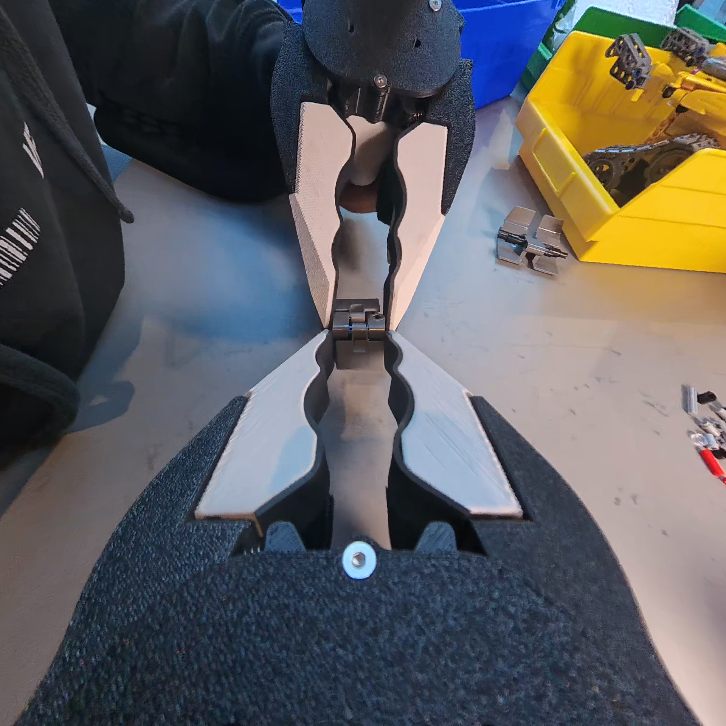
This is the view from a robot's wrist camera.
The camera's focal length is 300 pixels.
- estimated depth of the spot at pixel (439, 186) (mm): 148
- measured depth of the spot at pixel (601, 238) (mm): 255
- nearest pick (the spot at pixel (610, 269), the spot at pixel (611, 203)): spot at pixel (611, 203)
- the spot at pixel (267, 313) compared to the spot at pixel (315, 96), nearer: spot at pixel (315, 96)
